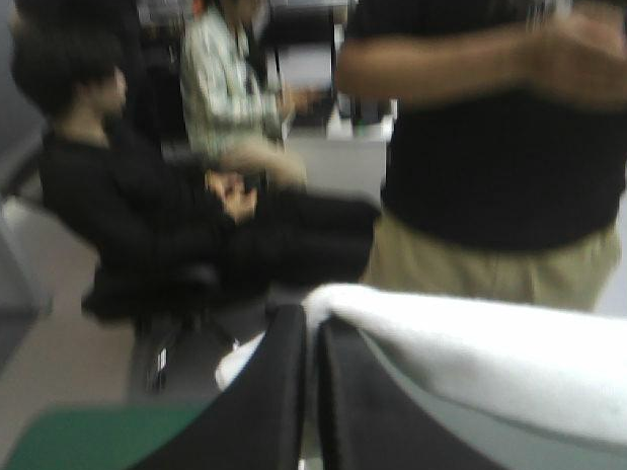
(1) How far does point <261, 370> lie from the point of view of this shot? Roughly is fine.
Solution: 9 cm
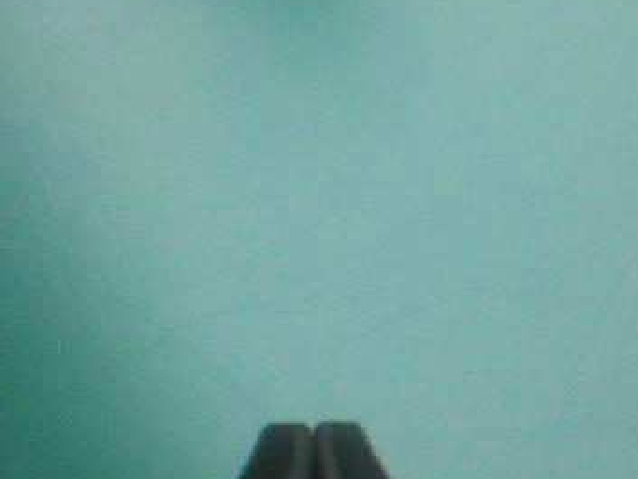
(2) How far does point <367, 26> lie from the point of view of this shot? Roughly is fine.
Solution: 53 cm
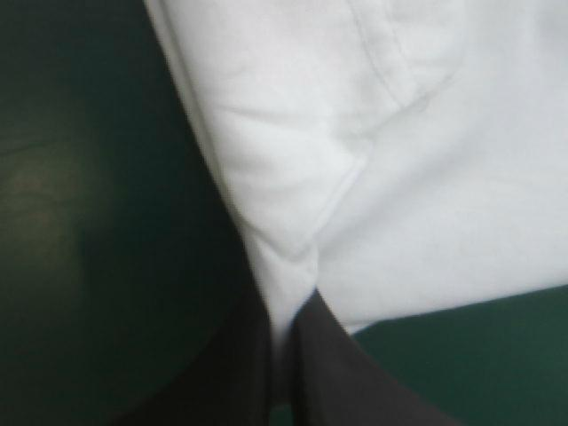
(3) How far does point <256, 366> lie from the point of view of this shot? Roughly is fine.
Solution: 8 cm
